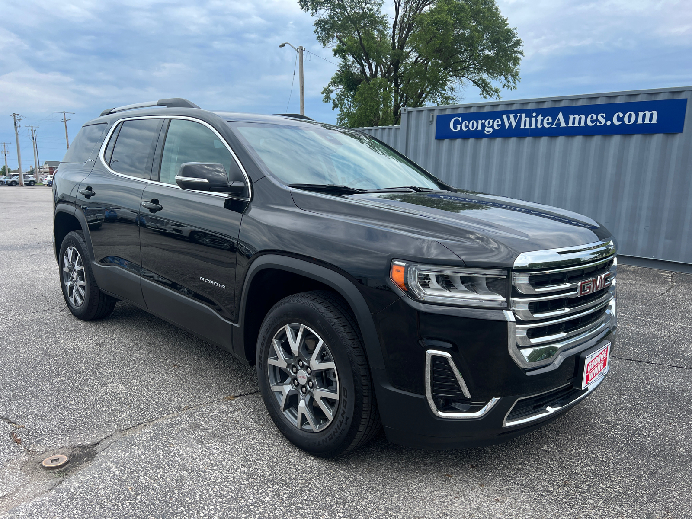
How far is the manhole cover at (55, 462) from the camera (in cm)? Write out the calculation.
Edge pixels: (41, 464), (69, 460)
True size ≈ 13.4 cm
Apparent size = √((69 − 41)² + (464 − 460)²) = 28 px
Focal length ≈ 500 px
Depth = focal length × true size ÷ apparent size = 500 × 13.4 ÷ 28 = 239.3 cm
